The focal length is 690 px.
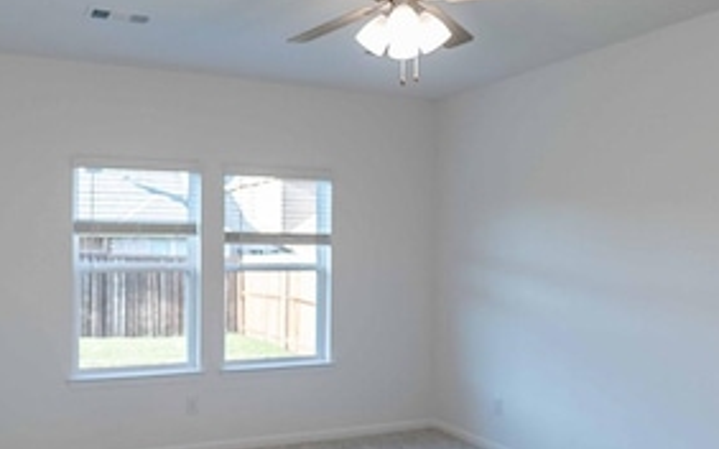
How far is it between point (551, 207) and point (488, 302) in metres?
0.88

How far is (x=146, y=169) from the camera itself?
15.0ft

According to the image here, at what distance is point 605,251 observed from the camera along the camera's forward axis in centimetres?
434

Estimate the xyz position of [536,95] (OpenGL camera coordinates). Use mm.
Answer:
(1122, 837, -4807)

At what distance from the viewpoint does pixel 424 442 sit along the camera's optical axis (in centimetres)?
516

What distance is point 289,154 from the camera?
5088 mm

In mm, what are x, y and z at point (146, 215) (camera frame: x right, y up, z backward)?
(-1478, 58, -4583)

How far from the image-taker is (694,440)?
3829mm

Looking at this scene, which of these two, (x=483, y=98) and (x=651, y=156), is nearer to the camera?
(x=651, y=156)

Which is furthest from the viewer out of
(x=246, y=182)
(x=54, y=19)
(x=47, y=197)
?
(x=246, y=182)

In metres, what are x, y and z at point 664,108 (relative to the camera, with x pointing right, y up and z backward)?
(1.60, 0.62, -4.04)

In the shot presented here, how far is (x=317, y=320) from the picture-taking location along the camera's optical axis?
531 centimetres

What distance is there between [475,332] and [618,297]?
126 cm

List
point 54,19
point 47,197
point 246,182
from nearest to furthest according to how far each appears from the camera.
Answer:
point 54,19, point 47,197, point 246,182

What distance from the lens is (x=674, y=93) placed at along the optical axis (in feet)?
13.1

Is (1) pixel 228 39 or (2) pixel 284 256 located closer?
(1) pixel 228 39

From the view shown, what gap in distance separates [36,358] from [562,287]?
3.38 metres

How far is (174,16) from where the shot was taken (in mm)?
3527

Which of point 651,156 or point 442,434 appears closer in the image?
point 651,156

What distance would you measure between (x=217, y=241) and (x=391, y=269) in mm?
1458

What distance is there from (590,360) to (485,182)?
1.47 metres

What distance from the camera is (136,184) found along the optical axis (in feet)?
15.0

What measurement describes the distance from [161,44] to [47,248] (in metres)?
1.49
